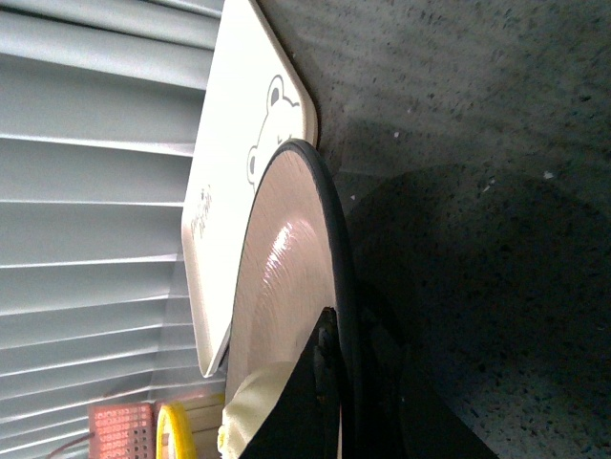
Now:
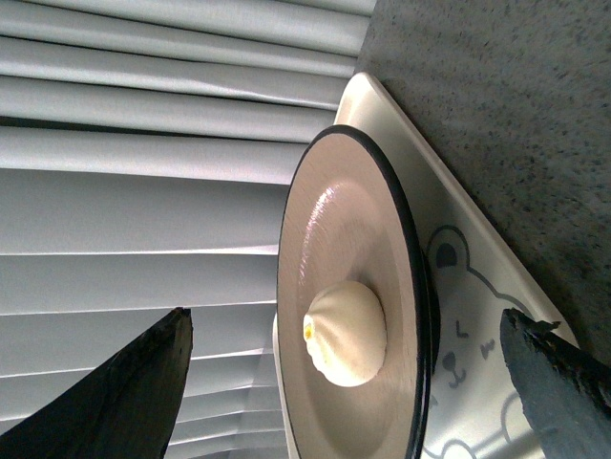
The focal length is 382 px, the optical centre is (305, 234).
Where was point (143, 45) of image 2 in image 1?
out of view
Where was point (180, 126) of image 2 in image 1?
[86, 16]
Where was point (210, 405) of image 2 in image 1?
[129, 318]
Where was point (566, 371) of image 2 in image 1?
on the gripper
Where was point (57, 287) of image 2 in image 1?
out of view
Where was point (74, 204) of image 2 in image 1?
out of view
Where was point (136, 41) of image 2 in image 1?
out of view
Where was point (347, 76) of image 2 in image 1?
out of view
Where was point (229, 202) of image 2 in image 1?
[136, 101]
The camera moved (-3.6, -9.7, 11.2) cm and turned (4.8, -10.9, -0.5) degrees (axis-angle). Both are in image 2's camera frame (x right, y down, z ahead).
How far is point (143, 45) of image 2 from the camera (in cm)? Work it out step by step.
Same point in image 1: out of view, so can't triangulate
Estimated depth ~ 27.7 cm
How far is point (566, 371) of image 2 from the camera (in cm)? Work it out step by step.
Same point in image 1: it moves with the camera, so can't triangulate
Estimated depth ~ 7.6 cm
